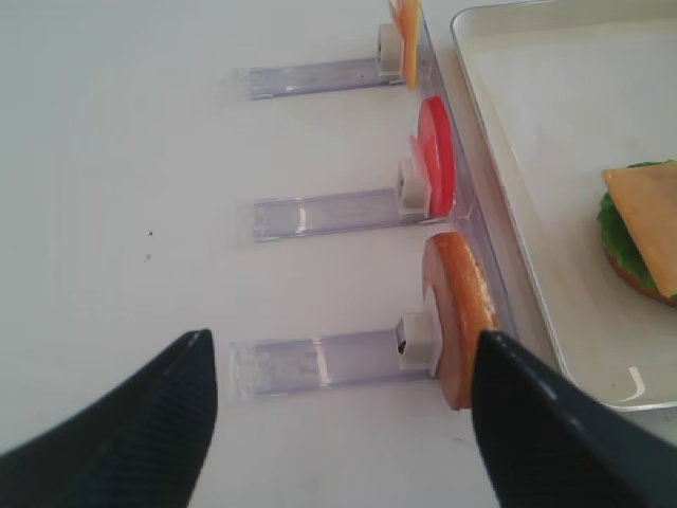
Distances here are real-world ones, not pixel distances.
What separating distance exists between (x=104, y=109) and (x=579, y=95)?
0.412 metres

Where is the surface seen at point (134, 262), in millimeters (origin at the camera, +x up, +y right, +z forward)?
(-23, -147, 374)

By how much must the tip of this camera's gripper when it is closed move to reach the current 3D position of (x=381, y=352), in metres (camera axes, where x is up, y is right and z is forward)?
(-0.049, 0.025, 0.209)

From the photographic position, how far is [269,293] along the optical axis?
357mm

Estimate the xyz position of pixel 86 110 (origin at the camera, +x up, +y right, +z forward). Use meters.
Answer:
(0.106, -0.223, 0.460)

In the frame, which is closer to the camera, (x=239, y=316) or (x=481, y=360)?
(x=481, y=360)

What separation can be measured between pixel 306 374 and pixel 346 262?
83 mm

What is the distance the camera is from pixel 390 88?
46.1 centimetres

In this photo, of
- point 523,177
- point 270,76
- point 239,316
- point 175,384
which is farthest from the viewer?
point 270,76

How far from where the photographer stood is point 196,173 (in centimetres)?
41.8

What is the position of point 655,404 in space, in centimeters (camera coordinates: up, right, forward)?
(-9.6, 17.4, 28.9)

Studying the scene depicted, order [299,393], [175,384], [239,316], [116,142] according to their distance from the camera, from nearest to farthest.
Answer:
[175,384] < [299,393] < [239,316] < [116,142]

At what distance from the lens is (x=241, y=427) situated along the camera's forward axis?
1.019 ft

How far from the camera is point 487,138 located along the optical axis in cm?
41.2

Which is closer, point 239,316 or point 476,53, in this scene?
point 239,316

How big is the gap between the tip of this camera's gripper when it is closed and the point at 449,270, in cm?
14.9

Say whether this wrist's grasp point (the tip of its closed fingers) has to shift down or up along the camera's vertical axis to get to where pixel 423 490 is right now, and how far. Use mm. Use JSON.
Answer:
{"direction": "down", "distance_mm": 115}

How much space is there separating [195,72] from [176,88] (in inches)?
0.98

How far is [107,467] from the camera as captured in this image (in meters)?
0.070

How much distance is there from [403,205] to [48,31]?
1.348ft

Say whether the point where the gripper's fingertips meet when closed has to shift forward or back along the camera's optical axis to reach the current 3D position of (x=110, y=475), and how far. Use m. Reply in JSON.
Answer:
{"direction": "back", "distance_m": 0.051}

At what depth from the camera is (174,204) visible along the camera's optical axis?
401mm

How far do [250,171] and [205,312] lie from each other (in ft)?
0.403

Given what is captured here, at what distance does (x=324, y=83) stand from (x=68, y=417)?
1.067ft

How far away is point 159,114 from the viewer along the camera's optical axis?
0.455 m

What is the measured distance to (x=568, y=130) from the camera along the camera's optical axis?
1.395 ft
